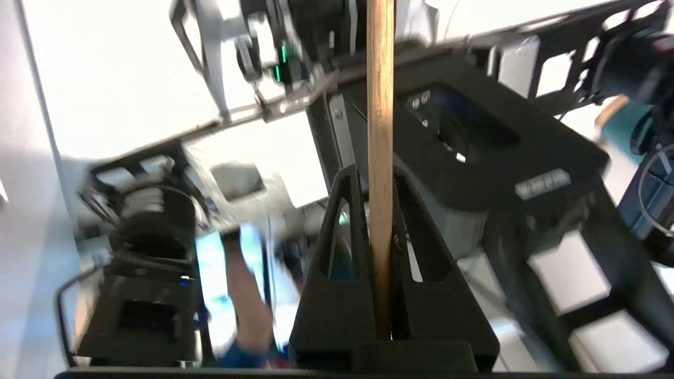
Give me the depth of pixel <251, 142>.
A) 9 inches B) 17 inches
B
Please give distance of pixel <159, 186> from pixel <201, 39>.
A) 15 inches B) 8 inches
A
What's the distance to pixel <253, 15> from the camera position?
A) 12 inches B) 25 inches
B
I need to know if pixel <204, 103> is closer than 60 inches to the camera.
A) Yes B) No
A
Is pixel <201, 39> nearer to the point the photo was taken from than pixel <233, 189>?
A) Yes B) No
B
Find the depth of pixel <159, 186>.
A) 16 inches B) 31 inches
A
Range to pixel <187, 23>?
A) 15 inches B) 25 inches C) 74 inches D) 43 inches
B
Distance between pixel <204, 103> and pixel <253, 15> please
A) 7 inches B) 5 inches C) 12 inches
C
